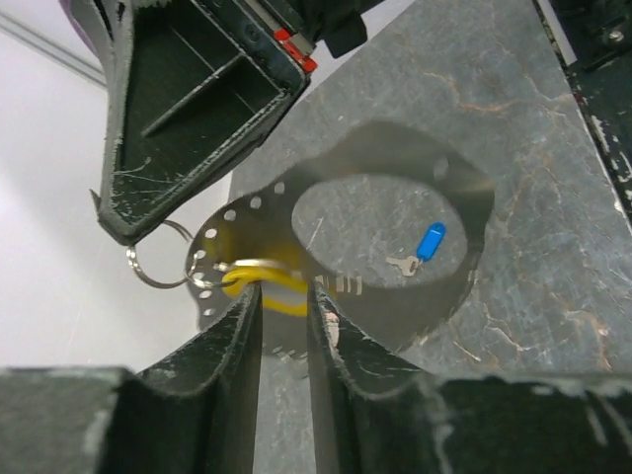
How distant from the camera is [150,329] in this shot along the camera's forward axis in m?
0.797

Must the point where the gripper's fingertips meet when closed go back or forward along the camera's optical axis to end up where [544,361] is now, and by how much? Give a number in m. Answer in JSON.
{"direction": "forward", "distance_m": 0.222}

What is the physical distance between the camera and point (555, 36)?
0.493 metres

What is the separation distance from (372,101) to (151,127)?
24.64 inches

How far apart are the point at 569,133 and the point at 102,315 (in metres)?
0.749

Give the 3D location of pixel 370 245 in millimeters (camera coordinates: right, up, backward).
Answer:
(73, -11, -585)

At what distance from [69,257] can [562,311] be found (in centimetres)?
75.4

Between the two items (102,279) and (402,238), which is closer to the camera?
(402,238)

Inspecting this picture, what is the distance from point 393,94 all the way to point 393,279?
318mm

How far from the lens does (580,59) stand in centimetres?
45.2

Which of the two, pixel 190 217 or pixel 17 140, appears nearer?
pixel 17 140

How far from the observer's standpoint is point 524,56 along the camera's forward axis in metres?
0.515

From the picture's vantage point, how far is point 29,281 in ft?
2.245

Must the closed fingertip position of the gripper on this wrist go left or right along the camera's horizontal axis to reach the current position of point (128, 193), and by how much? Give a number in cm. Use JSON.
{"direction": "left", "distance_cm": 4.8}

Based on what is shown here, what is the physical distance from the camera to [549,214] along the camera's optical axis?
41.8 centimetres

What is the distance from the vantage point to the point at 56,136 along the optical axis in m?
0.815

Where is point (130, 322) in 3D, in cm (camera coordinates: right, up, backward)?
(-34.7, -16.0, -77.6)

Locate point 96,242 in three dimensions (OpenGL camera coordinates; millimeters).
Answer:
(-421, -10, -789)

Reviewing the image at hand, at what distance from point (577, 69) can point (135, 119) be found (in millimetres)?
476

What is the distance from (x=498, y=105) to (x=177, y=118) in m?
0.467

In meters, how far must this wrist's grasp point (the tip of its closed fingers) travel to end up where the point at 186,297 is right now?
0.778

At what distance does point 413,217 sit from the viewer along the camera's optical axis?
54.7 cm

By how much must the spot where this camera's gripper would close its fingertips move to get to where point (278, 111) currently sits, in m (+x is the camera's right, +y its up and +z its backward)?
(-0.003, 0.067, -0.014)

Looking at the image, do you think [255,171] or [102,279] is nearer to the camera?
[102,279]

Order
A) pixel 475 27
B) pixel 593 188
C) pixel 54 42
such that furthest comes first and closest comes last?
pixel 54 42, pixel 475 27, pixel 593 188

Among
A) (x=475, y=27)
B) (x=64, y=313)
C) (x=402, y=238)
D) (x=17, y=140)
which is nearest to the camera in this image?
(x=402, y=238)

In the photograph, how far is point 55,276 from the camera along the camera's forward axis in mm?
717
